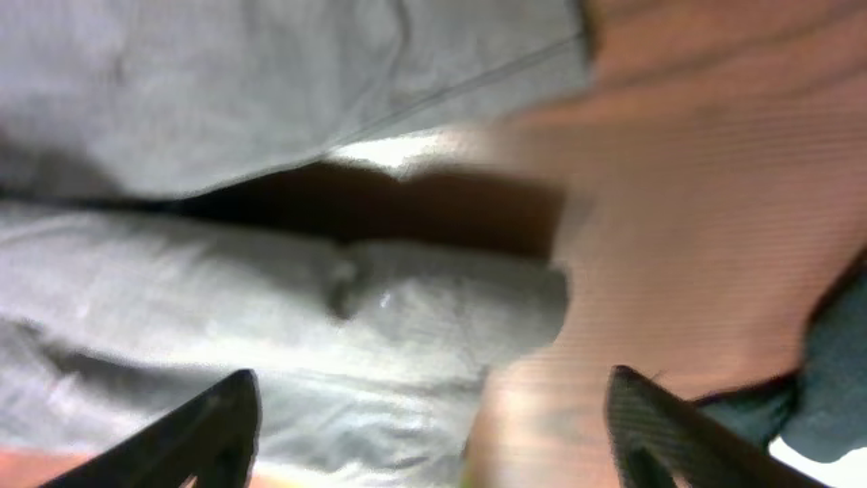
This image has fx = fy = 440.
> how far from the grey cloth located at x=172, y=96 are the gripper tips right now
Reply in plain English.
Looks like 16.6 centimeters.
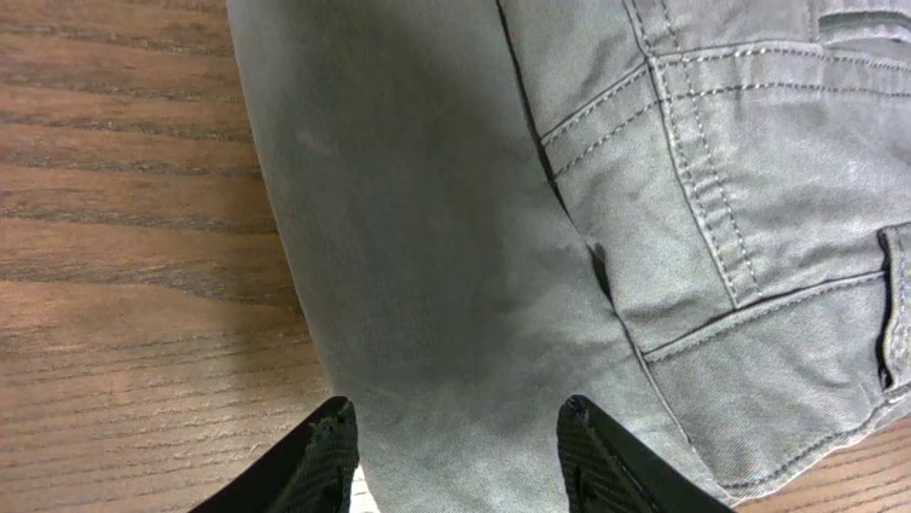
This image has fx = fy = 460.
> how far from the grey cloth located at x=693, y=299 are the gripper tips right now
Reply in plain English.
Looks like 7.1 centimeters.
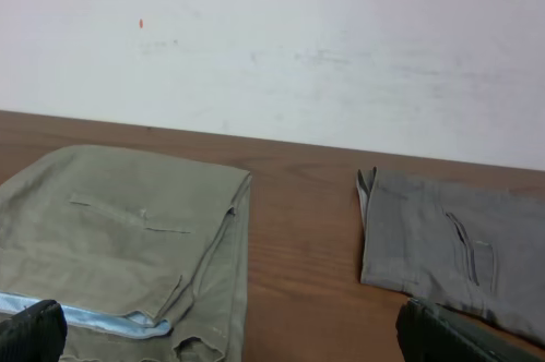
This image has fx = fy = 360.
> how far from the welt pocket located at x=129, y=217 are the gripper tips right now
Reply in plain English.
Looks like 27.3 centimeters.
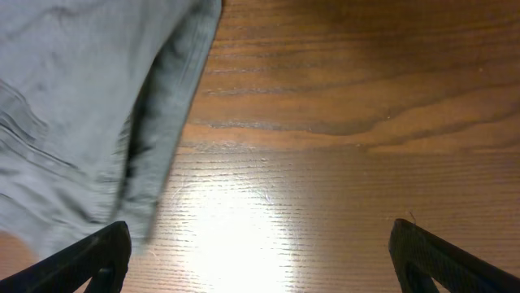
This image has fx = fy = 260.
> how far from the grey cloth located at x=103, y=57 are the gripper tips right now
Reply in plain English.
Looks like 20.7 centimeters.
